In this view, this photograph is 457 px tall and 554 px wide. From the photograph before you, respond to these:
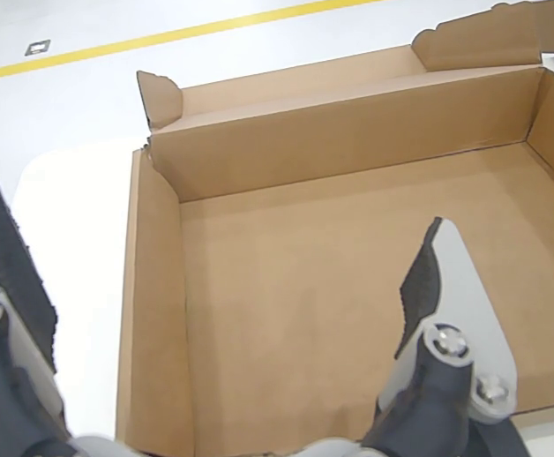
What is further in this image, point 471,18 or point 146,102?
point 471,18

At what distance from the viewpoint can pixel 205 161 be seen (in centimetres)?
33.8

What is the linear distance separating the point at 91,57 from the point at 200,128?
190.9 cm

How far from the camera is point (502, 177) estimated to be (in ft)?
1.15

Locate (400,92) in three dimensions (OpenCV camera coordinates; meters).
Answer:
(0.092, -0.102, 0.325)

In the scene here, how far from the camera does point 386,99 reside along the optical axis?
0.33 m

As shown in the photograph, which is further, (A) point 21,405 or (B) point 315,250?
(B) point 315,250

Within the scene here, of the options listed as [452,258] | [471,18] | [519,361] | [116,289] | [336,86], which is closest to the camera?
[452,258]

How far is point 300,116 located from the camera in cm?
32.7

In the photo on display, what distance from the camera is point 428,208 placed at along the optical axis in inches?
13.27

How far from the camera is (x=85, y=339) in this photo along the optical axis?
29.3cm

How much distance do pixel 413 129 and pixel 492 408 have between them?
0.964ft

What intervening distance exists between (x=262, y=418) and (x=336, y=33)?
6.021 feet

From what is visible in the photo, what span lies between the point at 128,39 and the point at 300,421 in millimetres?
2110

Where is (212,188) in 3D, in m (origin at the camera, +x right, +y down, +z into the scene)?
(-0.055, -0.034, 0.354)

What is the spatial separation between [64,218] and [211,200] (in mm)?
138

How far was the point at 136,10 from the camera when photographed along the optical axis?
2.11m

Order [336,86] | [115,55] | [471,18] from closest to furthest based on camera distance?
[471,18], [336,86], [115,55]

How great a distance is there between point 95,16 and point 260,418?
2.45 metres

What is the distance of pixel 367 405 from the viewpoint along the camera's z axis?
10.07 inches

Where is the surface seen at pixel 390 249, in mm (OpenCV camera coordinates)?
(80, 14, 318)

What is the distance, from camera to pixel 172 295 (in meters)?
0.28

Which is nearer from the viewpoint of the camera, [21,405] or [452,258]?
[21,405]
